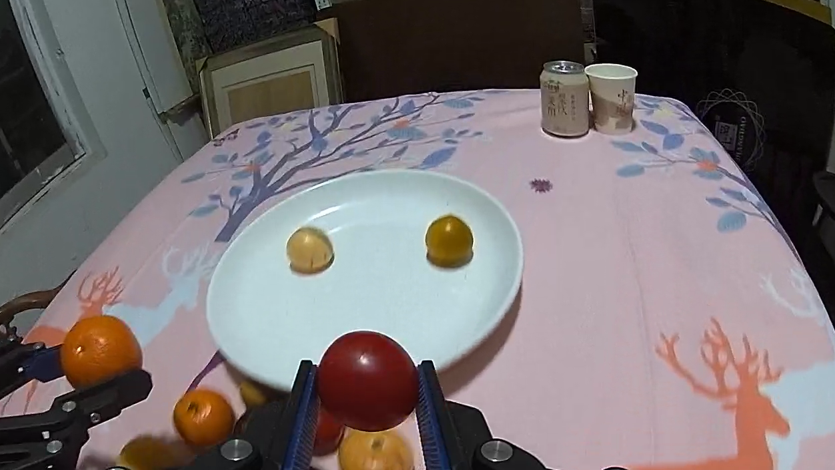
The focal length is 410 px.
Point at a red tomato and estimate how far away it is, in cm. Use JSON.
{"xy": [367, 379], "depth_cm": 10.6}
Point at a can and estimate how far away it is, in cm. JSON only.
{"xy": [563, 81], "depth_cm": 42.2}
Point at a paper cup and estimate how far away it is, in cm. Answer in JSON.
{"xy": [611, 83], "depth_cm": 40.2}
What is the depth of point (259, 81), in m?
1.425
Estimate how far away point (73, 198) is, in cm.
116.3
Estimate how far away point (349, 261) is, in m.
0.366
